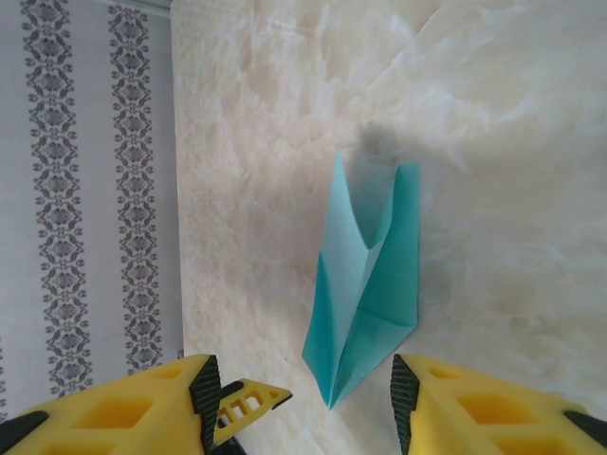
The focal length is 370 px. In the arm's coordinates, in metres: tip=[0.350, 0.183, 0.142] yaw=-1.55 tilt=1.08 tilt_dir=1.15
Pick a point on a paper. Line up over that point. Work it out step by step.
Paper: at (365, 298)
Spot straight below the gripper: (565, 302)
Offset right in the image ≈ -0.130 m
Offset up in the image ≈ -0.023 m
Image right, in the arm's axes = (cos(yaw), sin(yaw)) = (cos(-1.55), sin(-1.55)) = (0.021, -1.000)
Image up, in the arm's axes = (-sin(yaw), cos(yaw)) = (1.000, 0.021)
Move = offset right × image right + offset up × image up = -0.130 × (0.021, -1.000) + (-0.023) × (1.000, 0.021) = (-0.026, 0.130) m
Target = tip + move = (0.350, 0.183) + (-0.026, 0.130) = (0.324, 0.313) m
Distance to move = √((-0.026)² + 0.130²) = 0.133 m
Lined up to begin with (within 0.02 m)? 0.133 ≥ 0.02, so no
